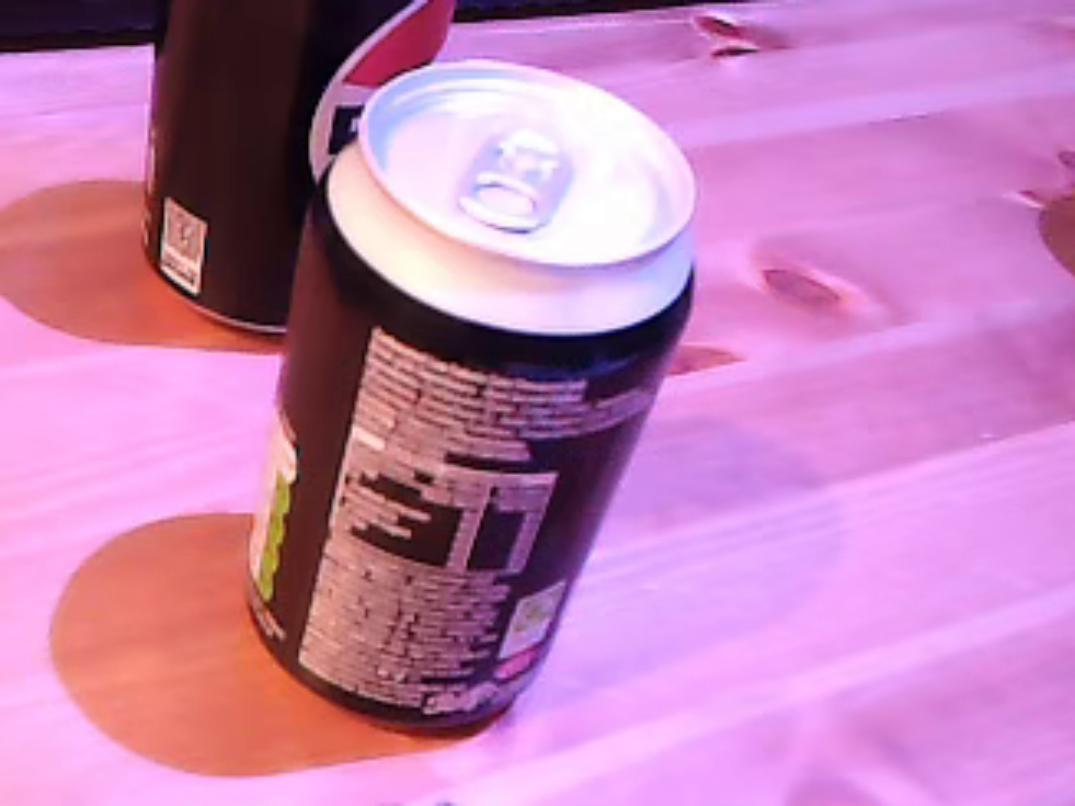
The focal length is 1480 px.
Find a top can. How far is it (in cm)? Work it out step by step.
Location: (507, 192)
Edge pixels: (339, 162), (687, 232)
Size in pixels = √((687 - 339)² + (232 - 162)²) = 355 px
True size ≈ 4.9 cm
Distance from the camera = focal length × true size / size in pixels = 1480 × 4.9 / 355 = 20.4 cm
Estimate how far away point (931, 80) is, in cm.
45.6
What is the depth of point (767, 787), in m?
0.280
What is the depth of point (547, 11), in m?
0.468
